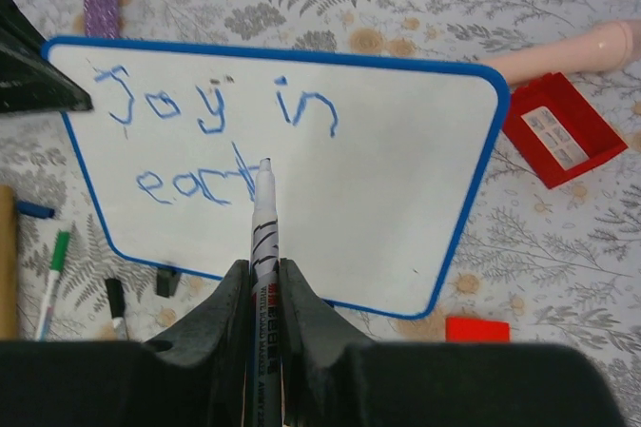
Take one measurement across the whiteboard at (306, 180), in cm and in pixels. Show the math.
Physical size ≈ 29.9 cm
Edge pixels: (80, 163), (475, 194)
Size in the image = sqrt((475 - 80)^2 + (194 - 163)^2) = 396 px
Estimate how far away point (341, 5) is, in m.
0.50
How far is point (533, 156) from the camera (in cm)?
39.7
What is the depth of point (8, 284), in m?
0.41
